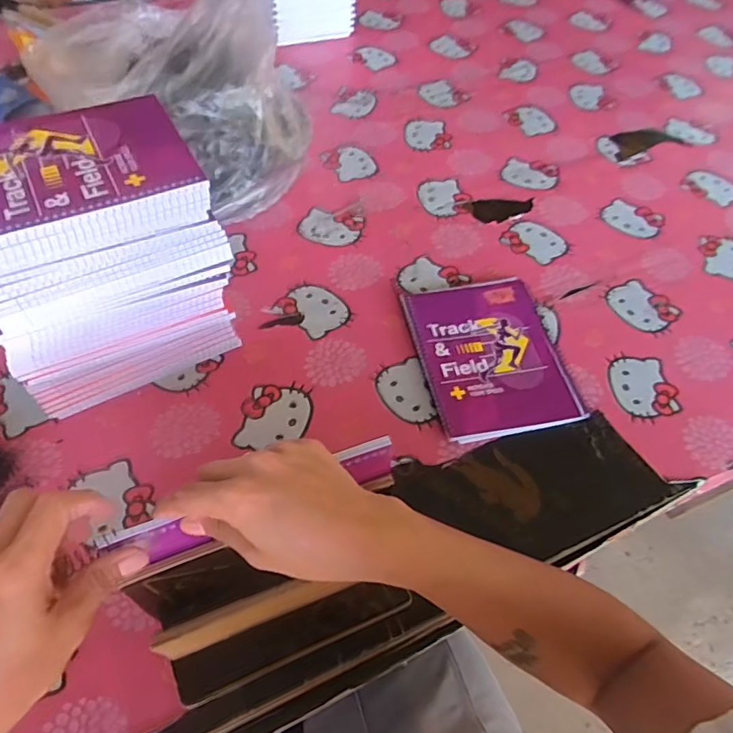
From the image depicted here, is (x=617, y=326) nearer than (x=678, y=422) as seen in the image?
No

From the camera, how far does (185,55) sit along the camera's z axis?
0.629 meters

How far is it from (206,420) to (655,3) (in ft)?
4.188

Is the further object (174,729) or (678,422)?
(678,422)

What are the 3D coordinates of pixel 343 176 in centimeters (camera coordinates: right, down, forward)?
(-3.3, -27.4, 81.8)

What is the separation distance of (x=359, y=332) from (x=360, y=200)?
0.240 m

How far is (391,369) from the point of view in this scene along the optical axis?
606mm

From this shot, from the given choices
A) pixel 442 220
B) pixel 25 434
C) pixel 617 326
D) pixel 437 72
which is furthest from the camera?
pixel 437 72

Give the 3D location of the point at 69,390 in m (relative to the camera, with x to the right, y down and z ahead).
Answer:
(-0.287, 0.024, 0.533)

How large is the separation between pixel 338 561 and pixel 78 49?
72.0 cm

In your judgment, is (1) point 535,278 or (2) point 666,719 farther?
(1) point 535,278

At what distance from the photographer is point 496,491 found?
0.533 m

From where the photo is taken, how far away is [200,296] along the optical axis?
0.532 m

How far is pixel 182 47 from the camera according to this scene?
2.064 ft

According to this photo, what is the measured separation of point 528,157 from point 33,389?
73.8cm

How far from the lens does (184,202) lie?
45.5cm

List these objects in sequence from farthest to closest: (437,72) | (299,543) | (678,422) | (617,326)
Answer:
(437,72) → (617,326) → (678,422) → (299,543)

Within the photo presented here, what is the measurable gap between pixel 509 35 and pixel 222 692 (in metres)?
1.221

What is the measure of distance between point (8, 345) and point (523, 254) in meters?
0.589

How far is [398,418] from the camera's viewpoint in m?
0.574

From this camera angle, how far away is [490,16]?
1158mm

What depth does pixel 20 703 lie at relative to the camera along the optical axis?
0.264 metres

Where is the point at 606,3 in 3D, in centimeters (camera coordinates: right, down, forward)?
(50.0, -75.4, 118.9)
